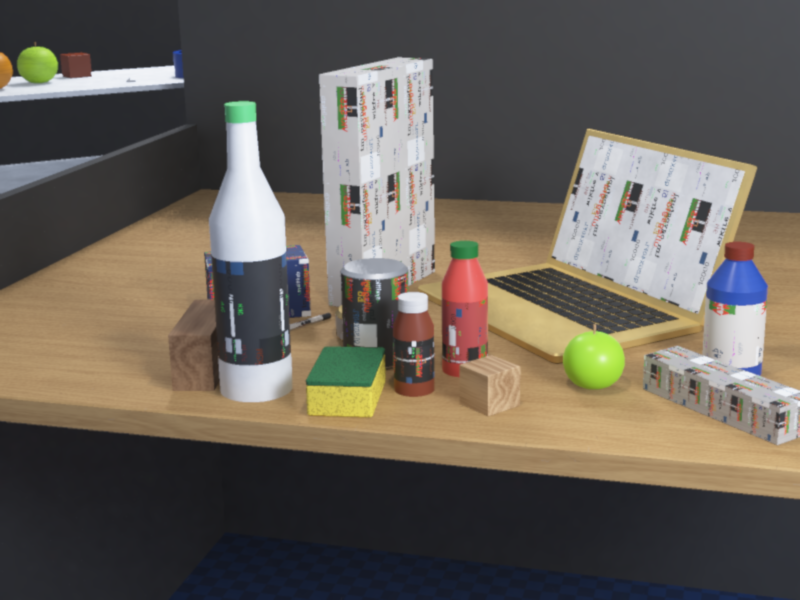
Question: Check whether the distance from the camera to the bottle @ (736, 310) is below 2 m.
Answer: yes

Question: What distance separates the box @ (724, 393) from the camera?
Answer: 1.17 m

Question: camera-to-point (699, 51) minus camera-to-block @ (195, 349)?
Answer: 0.69 m

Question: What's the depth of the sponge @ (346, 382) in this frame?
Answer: 1.20 m

